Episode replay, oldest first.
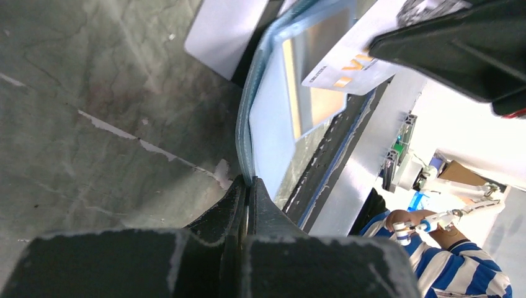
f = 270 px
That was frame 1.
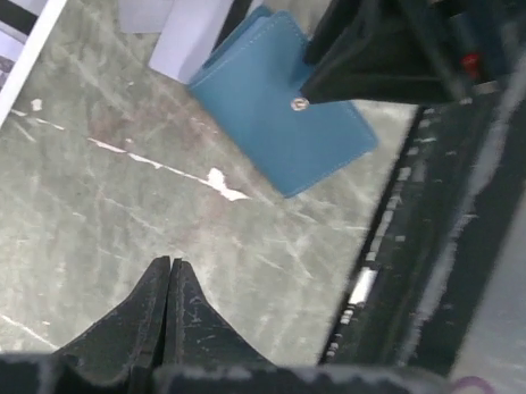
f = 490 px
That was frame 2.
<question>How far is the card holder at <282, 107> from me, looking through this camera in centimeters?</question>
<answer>31.6</answer>
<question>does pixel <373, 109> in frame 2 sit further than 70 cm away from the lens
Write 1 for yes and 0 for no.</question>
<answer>0</answer>
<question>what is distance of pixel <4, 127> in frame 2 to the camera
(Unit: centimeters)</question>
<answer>28.5</answer>
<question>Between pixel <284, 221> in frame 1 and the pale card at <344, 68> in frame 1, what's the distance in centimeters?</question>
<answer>12.2</answer>
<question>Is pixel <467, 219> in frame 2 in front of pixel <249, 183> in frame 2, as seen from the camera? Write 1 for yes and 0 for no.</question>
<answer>0</answer>
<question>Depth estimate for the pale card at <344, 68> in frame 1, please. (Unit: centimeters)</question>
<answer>17.0</answer>
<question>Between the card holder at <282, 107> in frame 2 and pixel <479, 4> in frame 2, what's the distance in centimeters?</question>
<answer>15.0</answer>
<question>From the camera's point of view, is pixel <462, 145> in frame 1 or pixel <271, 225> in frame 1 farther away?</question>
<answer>pixel <462, 145> in frame 1</answer>
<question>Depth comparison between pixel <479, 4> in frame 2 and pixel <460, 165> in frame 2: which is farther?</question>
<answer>pixel <460, 165> in frame 2</answer>
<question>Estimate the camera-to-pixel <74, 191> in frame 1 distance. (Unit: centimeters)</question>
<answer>10.1</answer>
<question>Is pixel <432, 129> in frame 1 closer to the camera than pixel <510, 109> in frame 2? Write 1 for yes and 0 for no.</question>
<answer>0</answer>
